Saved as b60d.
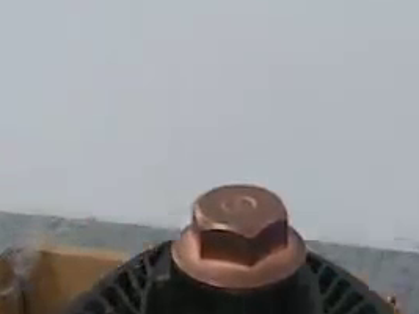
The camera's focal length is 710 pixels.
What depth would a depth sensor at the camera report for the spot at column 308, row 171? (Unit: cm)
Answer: 42.2
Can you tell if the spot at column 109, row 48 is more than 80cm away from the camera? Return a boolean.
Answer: False
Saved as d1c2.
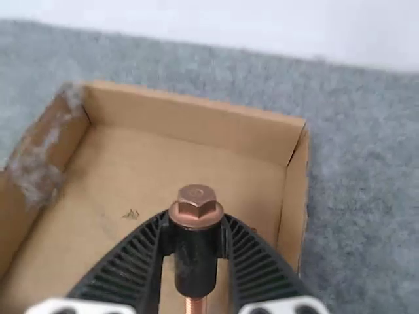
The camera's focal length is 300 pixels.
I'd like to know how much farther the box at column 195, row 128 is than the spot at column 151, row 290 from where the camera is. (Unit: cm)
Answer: 15.6
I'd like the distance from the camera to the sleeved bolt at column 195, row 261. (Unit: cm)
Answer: 11.8
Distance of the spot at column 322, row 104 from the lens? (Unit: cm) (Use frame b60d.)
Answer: 40.1
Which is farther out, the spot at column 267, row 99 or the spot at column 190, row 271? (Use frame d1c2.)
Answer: spot at column 267, row 99
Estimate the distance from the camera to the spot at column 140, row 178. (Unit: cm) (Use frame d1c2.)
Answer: 24.0
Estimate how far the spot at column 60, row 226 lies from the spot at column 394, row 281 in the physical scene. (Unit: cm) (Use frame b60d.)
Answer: 21.7
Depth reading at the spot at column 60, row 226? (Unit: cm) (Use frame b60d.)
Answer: 47.7
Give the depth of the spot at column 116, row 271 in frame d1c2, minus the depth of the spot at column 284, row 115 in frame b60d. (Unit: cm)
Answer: -32.3
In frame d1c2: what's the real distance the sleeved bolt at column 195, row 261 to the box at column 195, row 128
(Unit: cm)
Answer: 13.8
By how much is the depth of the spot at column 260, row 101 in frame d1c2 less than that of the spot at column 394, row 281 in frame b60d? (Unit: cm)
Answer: 11.3
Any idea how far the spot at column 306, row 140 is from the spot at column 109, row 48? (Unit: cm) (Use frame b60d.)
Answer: 12.7
